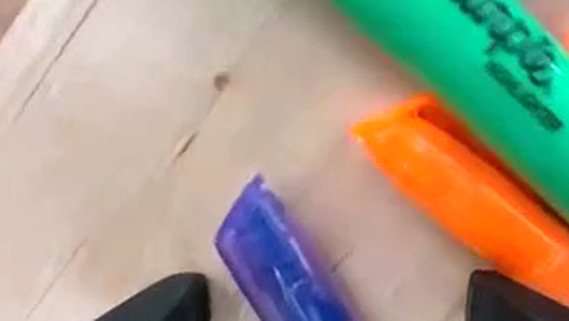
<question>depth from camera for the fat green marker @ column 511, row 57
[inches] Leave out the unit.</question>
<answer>3.0</answer>
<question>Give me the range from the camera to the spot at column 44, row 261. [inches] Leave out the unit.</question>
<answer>3.5</answer>
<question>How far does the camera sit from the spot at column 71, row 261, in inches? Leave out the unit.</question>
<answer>3.5</answer>
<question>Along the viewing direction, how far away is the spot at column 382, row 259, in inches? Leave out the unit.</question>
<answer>3.5</answer>
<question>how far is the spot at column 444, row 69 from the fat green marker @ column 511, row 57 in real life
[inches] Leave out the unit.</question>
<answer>0.3</answer>
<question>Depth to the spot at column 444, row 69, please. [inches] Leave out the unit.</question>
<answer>3.0</answer>
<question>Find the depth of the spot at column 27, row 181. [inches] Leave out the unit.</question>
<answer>3.4</answer>
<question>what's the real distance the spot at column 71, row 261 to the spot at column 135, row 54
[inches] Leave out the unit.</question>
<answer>1.2</answer>
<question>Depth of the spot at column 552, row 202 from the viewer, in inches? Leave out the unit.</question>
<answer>3.3</answer>
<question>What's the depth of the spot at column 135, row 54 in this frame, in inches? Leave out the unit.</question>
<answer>3.2</answer>
